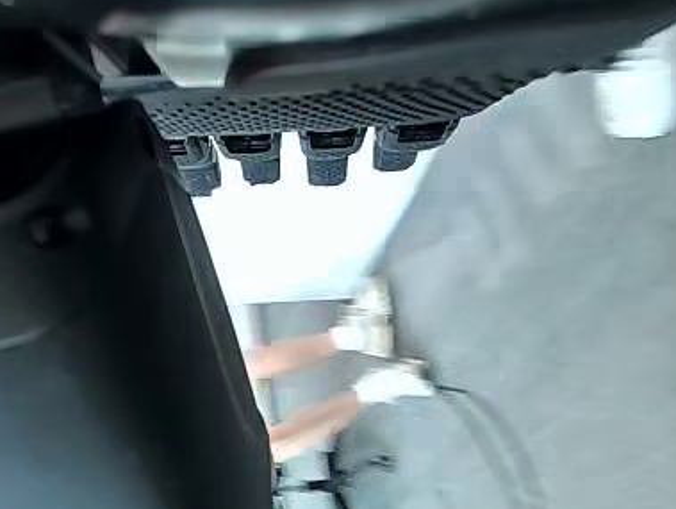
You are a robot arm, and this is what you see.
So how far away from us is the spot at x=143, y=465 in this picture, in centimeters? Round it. 6 centimeters.
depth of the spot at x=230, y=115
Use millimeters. 79 millimeters.
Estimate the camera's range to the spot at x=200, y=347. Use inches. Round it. 3 inches.
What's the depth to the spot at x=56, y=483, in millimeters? 62 millimeters.
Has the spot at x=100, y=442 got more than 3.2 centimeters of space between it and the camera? Yes.
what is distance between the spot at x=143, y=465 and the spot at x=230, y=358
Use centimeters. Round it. 2 centimeters.
